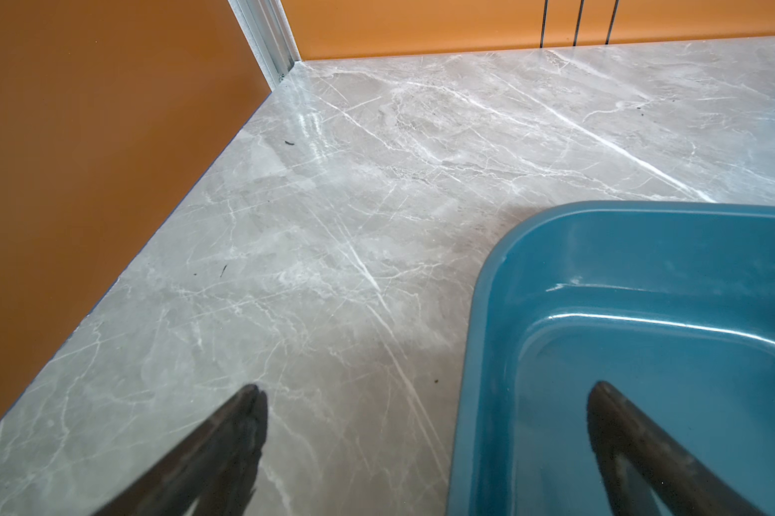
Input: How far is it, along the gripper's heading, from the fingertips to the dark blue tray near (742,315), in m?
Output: About 0.050 m.
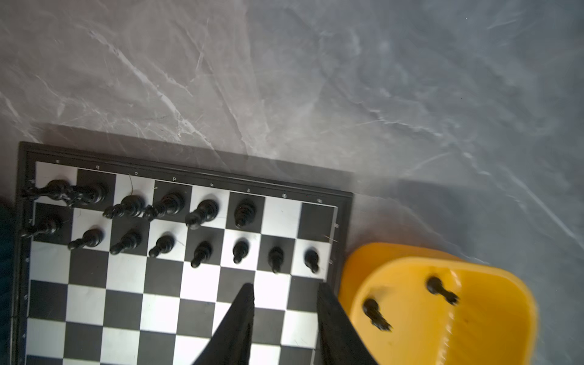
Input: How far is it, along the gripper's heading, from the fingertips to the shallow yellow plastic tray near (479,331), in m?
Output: About 0.058 m.
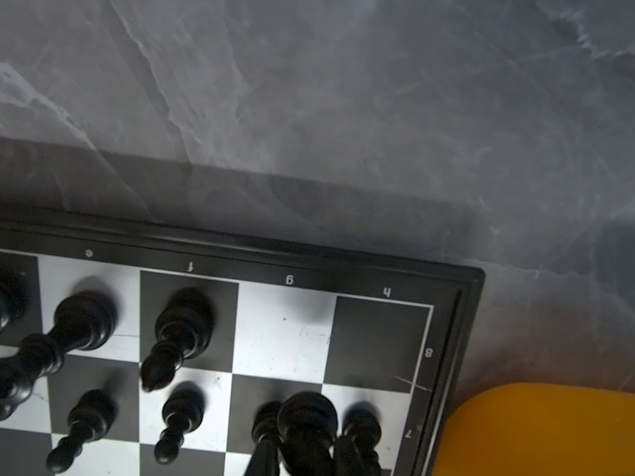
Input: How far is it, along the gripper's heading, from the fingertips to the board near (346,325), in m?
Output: About 0.043 m.
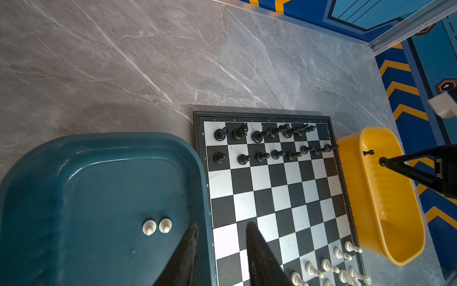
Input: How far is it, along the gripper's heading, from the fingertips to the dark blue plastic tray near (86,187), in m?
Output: About 0.087 m.
